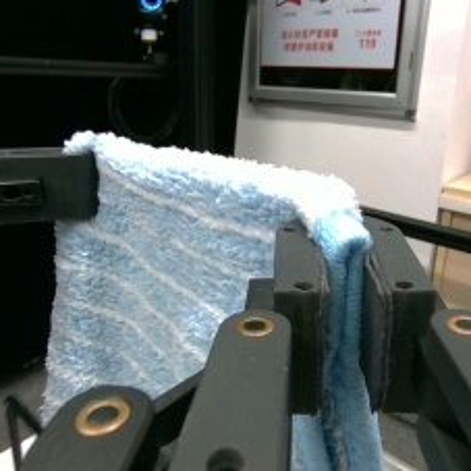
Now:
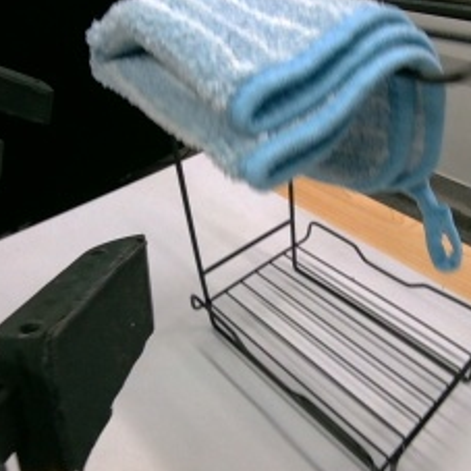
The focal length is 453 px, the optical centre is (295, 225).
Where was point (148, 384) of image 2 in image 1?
out of view
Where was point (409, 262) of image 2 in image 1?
out of view
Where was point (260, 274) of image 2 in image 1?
out of view
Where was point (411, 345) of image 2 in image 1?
out of view
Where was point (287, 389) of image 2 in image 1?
out of view
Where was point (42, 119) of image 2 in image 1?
moved
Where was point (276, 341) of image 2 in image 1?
out of view
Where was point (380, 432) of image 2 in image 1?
out of view
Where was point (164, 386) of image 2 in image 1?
out of view
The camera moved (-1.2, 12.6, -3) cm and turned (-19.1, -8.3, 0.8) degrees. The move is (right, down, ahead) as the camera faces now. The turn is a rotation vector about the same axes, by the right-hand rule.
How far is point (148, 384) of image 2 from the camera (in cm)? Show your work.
Same point in image 1: out of view, so can't triangulate
Depth by eye ≈ 36.4 cm
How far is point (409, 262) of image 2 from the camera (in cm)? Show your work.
Same point in image 1: out of view, so can't triangulate
Depth by eye ≈ 49.5 cm
